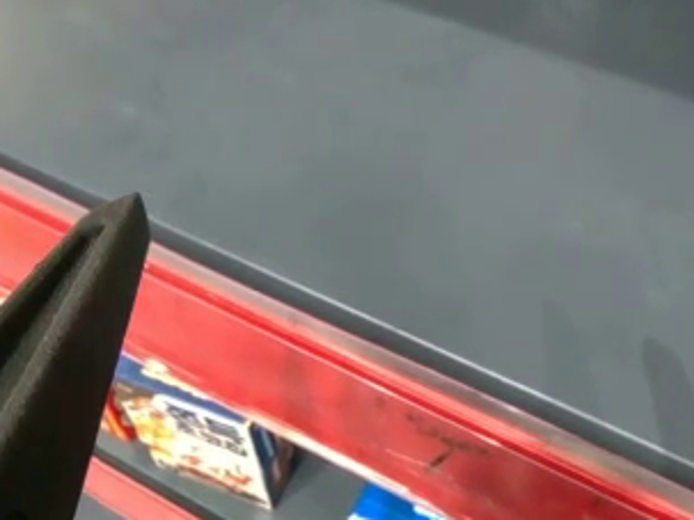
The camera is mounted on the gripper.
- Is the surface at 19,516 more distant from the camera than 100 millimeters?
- No.
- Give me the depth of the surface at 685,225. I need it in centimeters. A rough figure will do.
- That's 24 centimeters.
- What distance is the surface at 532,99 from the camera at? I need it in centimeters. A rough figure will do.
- Around 27 centimeters.
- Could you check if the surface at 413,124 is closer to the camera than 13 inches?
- Yes.
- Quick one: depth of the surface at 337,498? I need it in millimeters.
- 574 millimeters from the camera.
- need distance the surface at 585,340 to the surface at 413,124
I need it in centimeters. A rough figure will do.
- Roughly 10 centimeters in a straight line.
